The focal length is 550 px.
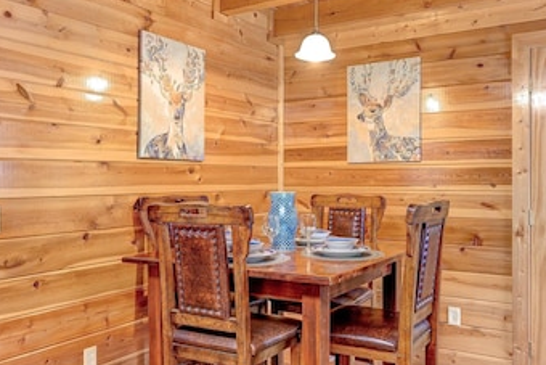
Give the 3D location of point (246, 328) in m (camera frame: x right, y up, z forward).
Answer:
(-0.10, -0.56, 2.09)

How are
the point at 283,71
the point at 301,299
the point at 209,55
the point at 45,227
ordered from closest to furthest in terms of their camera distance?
the point at 301,299
the point at 45,227
the point at 209,55
the point at 283,71

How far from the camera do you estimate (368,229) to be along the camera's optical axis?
3.36 metres

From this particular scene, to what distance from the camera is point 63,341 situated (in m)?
2.66

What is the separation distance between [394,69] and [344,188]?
3.02 ft

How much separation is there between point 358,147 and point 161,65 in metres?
1.55

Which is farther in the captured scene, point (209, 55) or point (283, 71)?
point (283, 71)

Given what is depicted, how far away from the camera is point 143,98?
10.2 ft

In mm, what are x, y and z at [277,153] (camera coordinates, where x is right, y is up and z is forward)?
(34, 225, 4327)

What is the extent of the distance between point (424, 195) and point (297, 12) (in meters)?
1.63

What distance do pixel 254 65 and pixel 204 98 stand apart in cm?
68

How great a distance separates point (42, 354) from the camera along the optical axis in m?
2.56

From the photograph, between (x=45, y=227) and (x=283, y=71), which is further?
(x=283, y=71)

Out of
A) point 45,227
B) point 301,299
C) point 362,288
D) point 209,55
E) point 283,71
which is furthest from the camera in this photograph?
point 283,71

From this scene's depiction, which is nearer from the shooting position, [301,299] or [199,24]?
[301,299]

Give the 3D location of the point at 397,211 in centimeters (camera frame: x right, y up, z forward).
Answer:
(88, -20, 386)

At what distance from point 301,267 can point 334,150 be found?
206 cm

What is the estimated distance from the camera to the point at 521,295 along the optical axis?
3.38 meters

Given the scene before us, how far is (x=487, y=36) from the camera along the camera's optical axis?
354cm

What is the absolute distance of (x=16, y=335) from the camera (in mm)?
2445

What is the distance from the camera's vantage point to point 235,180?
153 inches

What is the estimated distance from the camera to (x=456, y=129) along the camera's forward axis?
11.9 ft

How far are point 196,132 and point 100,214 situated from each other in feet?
2.96
